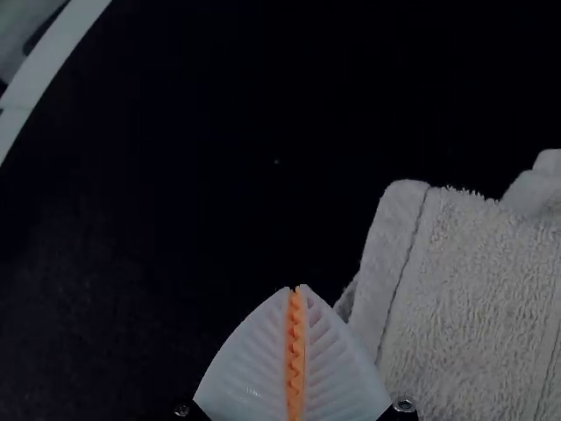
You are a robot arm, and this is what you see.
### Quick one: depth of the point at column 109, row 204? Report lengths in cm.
28.2

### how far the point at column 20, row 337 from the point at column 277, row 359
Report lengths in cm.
24.7

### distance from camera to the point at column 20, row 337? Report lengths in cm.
27.5

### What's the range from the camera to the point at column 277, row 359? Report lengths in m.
0.113

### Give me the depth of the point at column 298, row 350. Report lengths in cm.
11.4

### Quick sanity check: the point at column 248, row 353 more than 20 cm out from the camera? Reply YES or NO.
NO.

